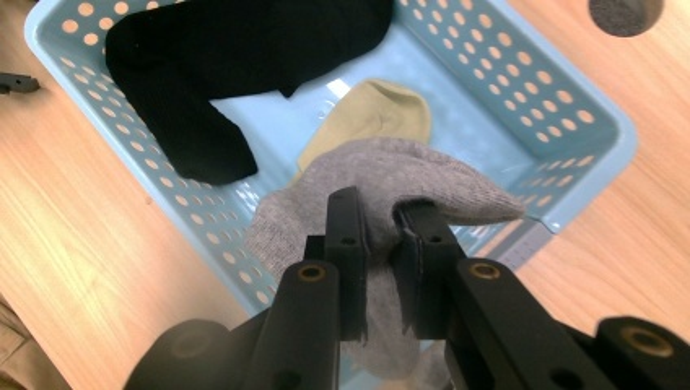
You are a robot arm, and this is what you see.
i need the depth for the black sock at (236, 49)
about 273 millimeters
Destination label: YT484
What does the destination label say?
YT484
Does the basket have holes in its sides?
Yes, the basket's sides are full of small holes.
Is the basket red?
No, it's light blue.
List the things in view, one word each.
Basket, socks, gripper, table
